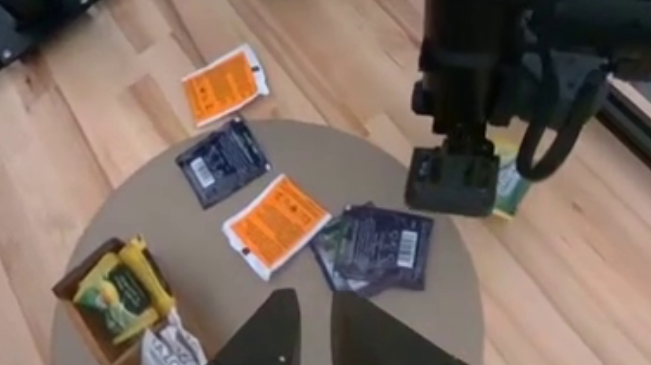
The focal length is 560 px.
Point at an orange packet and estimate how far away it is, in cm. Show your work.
Location: (279, 222)
Opposite edges: (240, 255), (308, 195)
Size in the image = √((308 - 240)² + (255 - 195)²) = 91 px
Actual size ≈ 8.0 cm
Distance = focal length × actual size / size in the image = 560 × 8.0 / 91 = 49.2 cm
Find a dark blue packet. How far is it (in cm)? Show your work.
Location: (222, 163)
Opposite edges: (191, 183), (255, 141)
Size in the image = √((255 - 191)² + (183 - 141)²) = 77 px
Actual size ≈ 7.3 cm
Distance = focal length × actual size / size in the image = 560 × 7.3 / 77 = 53.1 cm
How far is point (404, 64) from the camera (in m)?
0.53
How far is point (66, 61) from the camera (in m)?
0.63
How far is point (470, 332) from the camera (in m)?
0.44
